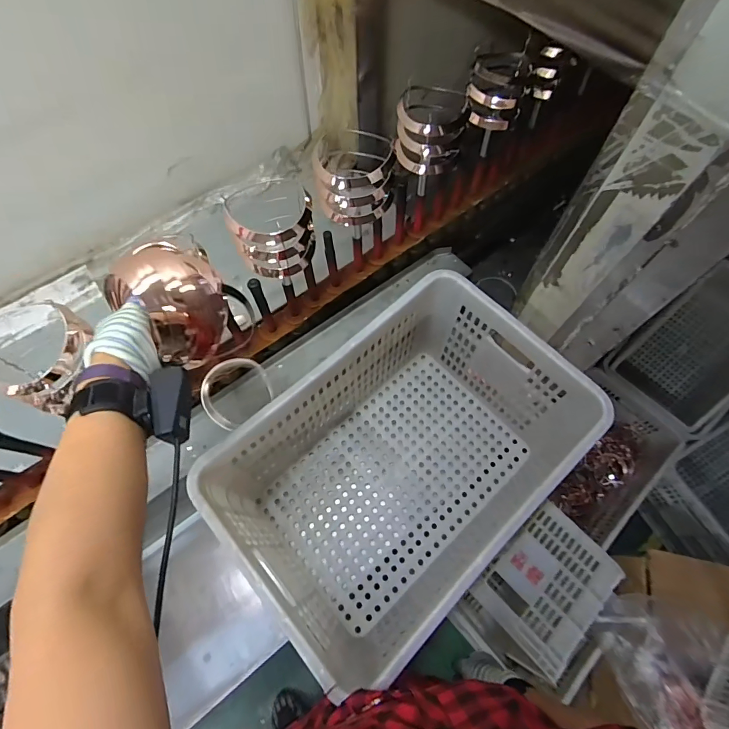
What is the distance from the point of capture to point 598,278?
593 mm

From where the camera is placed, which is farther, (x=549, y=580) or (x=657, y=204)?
(x=549, y=580)

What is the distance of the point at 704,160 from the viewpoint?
0.399 metres

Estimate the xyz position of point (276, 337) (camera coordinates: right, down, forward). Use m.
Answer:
(-0.158, -0.049, 0.735)

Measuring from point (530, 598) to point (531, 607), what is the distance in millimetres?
15

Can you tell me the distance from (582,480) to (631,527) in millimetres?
282

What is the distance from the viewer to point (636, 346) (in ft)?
4.970

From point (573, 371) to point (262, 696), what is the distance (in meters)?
1.252

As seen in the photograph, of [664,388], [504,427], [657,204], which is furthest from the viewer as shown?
[664,388]

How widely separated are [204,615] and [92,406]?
1.793 feet

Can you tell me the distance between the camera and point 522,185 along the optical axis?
1.017 m

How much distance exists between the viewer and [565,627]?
83.8 cm

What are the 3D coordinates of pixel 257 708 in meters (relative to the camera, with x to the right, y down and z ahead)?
(-0.303, 0.977, 1.159)

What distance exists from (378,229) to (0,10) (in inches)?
26.15

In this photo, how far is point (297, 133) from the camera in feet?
2.972

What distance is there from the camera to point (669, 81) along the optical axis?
39.1cm

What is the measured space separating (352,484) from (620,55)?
73.6cm

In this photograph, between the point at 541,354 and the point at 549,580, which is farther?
the point at 549,580

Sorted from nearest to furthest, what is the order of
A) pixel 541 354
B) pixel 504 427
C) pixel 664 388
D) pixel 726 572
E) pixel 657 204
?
pixel 657 204 → pixel 541 354 → pixel 504 427 → pixel 726 572 → pixel 664 388

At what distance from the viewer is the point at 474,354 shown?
79.0cm

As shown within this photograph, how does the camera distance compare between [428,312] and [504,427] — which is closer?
[428,312]

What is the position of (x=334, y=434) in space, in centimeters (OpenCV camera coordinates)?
(-6.2, 14.4, 84.4)

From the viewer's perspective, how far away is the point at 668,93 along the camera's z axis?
39.6 centimetres
